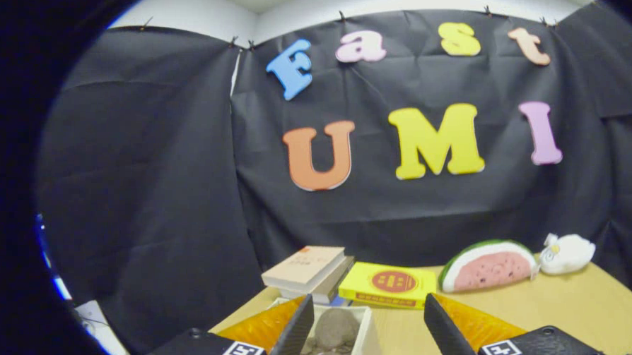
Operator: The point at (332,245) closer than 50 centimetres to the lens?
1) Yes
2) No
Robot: 2) No
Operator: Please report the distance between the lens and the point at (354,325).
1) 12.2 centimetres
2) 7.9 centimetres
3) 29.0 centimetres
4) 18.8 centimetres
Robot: 3) 29.0 centimetres
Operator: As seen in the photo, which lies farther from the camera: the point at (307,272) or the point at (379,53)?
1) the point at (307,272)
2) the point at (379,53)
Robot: 2) the point at (379,53)
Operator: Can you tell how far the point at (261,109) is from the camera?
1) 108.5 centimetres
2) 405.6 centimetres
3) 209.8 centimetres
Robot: 1) 108.5 centimetres
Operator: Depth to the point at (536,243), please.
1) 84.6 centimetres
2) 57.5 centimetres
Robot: 2) 57.5 centimetres
